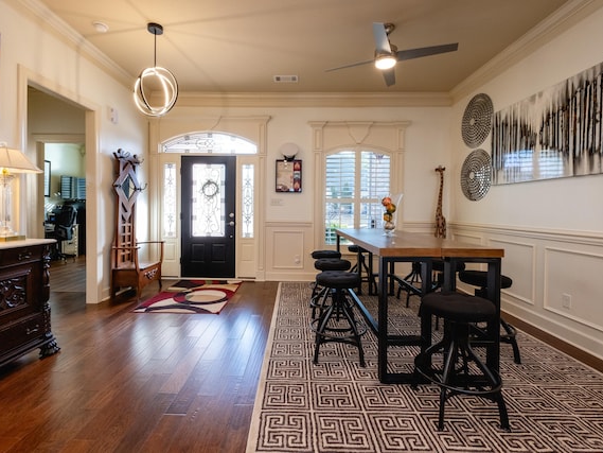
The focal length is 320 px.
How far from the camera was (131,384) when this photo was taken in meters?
2.09

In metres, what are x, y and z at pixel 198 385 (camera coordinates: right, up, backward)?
(-0.69, -1.06, -2.10)

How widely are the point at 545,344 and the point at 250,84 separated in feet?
15.6

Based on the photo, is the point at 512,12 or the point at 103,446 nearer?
the point at 103,446

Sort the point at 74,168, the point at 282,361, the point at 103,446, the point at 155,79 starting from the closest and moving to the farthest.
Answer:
the point at 103,446 → the point at 282,361 → the point at 155,79 → the point at 74,168

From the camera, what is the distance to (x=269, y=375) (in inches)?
89.0

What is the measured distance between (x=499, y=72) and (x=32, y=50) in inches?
201

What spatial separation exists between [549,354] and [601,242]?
1.00 metres

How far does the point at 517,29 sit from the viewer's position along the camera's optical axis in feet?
11.2

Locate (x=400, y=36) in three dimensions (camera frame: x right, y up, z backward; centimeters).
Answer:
(108, 210, -359)

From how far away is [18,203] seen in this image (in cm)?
272

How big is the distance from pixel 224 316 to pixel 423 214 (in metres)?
3.62

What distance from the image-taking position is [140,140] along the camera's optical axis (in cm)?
497

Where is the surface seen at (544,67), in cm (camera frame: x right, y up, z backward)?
(246, 162, -337)

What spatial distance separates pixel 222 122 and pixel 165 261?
2.50 m

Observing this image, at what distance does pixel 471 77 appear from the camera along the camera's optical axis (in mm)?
4588

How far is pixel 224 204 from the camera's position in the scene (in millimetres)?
5296

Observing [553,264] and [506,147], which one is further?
[506,147]

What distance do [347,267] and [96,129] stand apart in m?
3.43

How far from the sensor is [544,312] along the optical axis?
3301 millimetres

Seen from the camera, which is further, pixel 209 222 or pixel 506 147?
pixel 209 222

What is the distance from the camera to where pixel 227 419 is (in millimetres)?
1766

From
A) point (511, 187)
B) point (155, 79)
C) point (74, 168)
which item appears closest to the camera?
point (511, 187)
